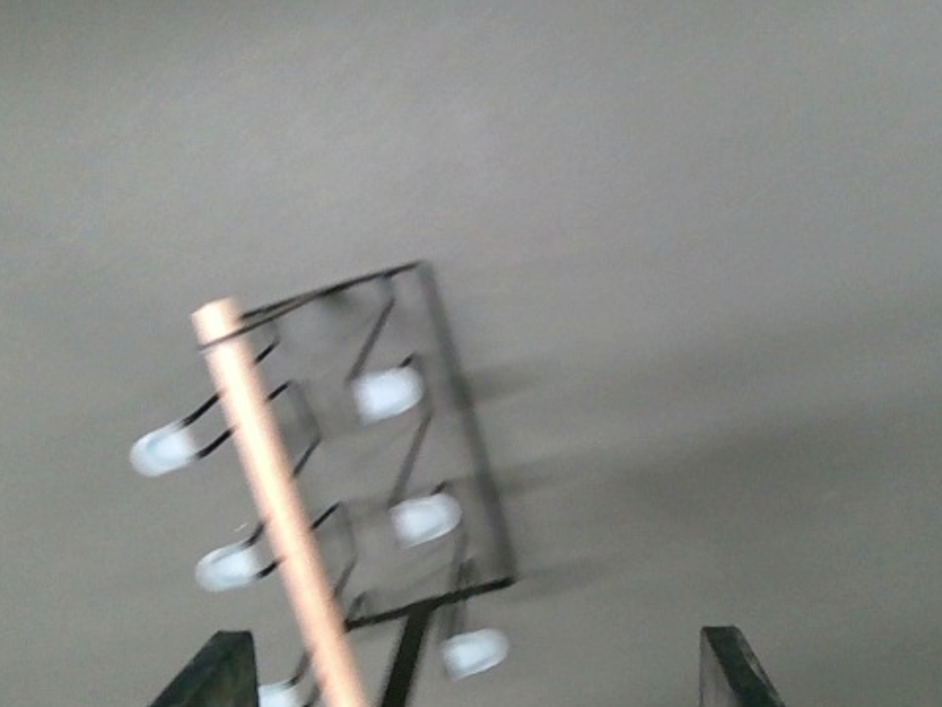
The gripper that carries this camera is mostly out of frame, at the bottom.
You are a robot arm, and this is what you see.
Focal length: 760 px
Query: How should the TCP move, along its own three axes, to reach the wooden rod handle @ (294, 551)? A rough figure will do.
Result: Move 9 cm left, 2 cm down and 16 cm forward.
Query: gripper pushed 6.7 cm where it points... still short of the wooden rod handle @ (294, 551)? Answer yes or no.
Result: yes
